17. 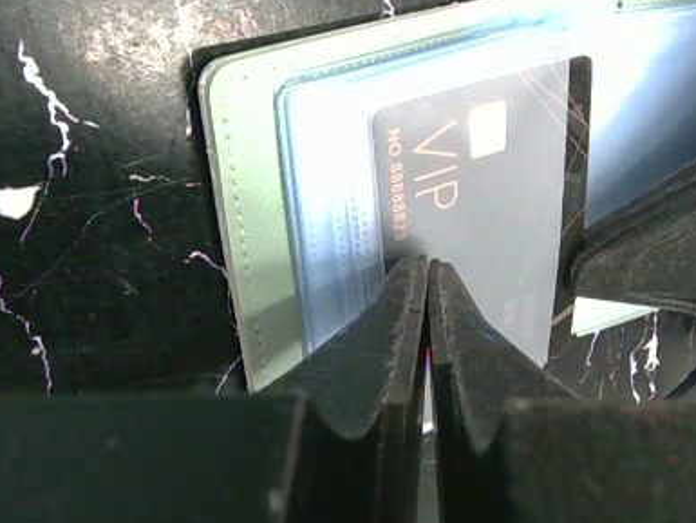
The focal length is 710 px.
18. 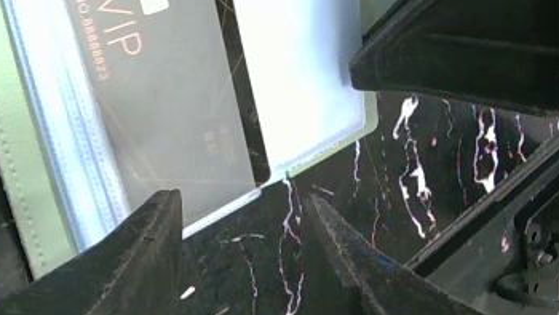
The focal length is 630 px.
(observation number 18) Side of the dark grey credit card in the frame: left.
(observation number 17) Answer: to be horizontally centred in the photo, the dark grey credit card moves left.
